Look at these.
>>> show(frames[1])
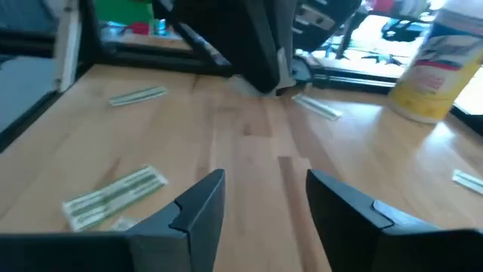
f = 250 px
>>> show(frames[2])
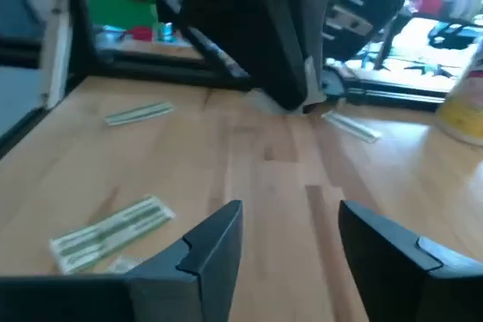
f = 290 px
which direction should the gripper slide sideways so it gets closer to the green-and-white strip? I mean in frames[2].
Left.
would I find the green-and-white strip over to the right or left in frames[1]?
Left.
